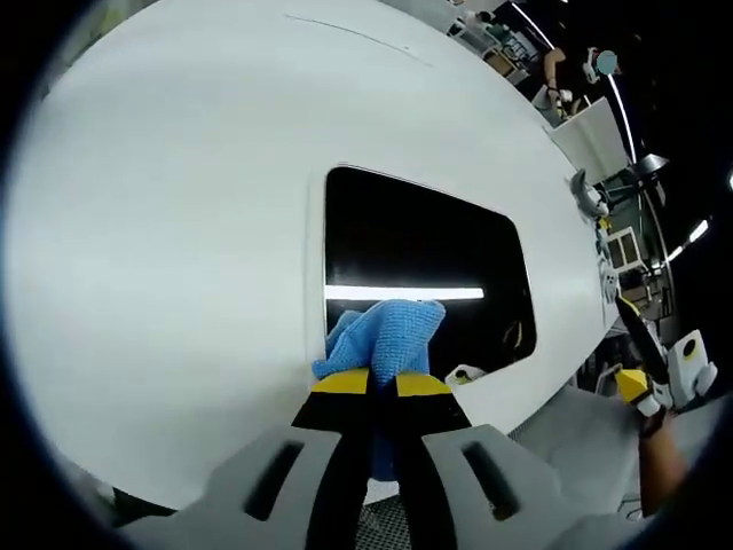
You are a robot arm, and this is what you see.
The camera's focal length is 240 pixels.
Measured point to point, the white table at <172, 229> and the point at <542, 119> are 59.3 inches apart.
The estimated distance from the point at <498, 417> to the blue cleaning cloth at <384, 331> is 6.5 inches.
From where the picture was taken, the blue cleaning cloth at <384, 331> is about 4.7 inches away.
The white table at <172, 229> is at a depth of 4.1 inches.
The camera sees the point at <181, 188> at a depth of 4.3 inches.
